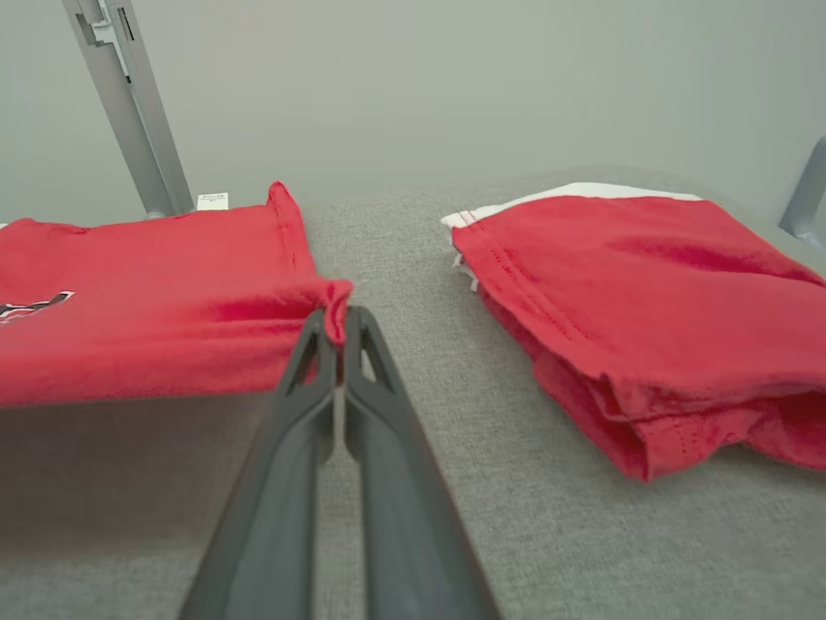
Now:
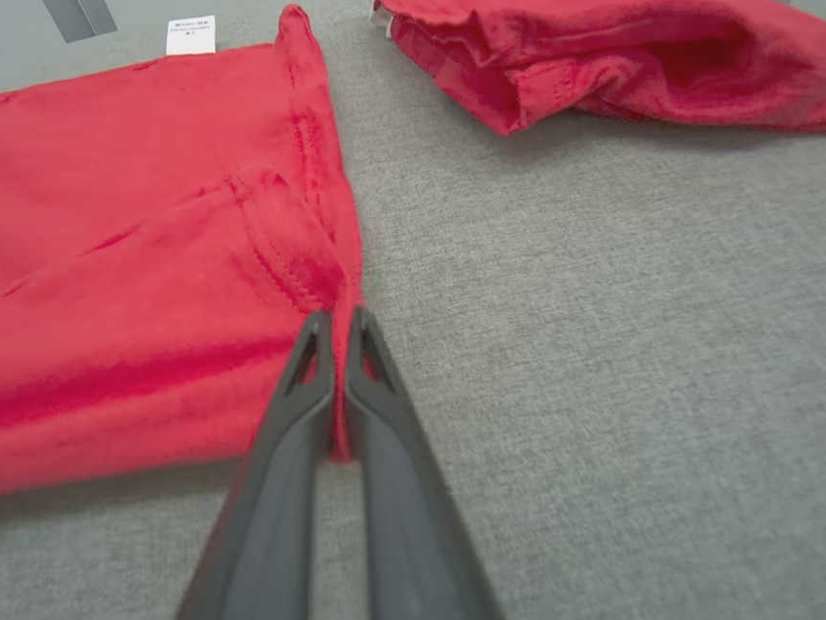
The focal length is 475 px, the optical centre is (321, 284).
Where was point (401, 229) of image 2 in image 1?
[518, 571]
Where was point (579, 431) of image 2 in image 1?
out of view
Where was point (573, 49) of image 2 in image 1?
[700, 409]
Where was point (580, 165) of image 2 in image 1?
[697, 499]
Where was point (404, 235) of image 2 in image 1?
[522, 580]
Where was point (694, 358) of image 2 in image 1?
out of view
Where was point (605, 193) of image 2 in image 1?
[728, 543]
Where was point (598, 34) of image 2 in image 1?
[726, 400]
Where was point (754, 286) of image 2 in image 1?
out of view
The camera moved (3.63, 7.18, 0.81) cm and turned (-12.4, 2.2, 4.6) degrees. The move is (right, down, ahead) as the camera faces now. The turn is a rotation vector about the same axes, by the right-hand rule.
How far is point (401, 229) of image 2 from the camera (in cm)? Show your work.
Match in image 1: (518, 571)
Lens distortion: small
Without the rotation = (518, 571) rotated by (12.4, -2.2, -4.6) degrees = (496, 429)
Disparity in y = 429 − 229 = 200 px
Pixels from centre = 429 − 284 = 145 px
Depth = (focal length × move down − pixels from centre × move ahead) ÷ disparity = (475 × 7.18 − 145 × 0.81) ÷ 200 = (3410.5 − 117.45) ÷ 200 = 3293.05 ÷ 200 = 16.5 cm
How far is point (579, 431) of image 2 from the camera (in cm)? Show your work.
Match in image 1: out of view, so can't triangulate
Estimated depth ≈ 11.6 cm
